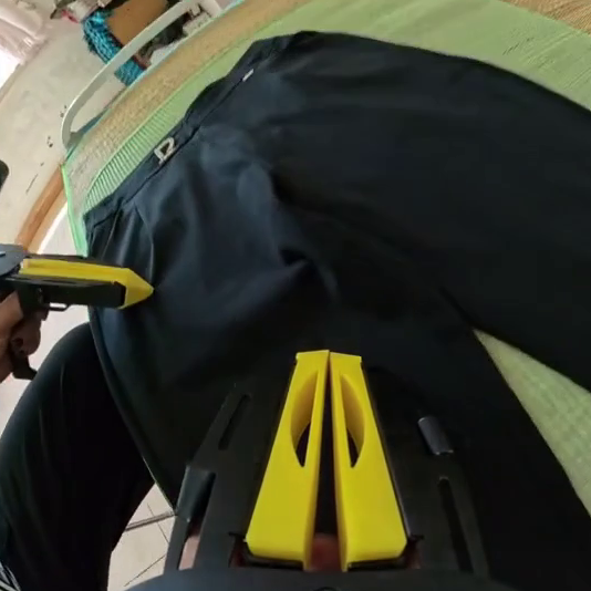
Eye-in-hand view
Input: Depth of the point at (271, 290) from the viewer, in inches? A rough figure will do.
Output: 6 in
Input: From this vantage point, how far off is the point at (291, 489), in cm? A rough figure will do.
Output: 6 cm
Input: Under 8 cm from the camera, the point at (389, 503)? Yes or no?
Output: yes
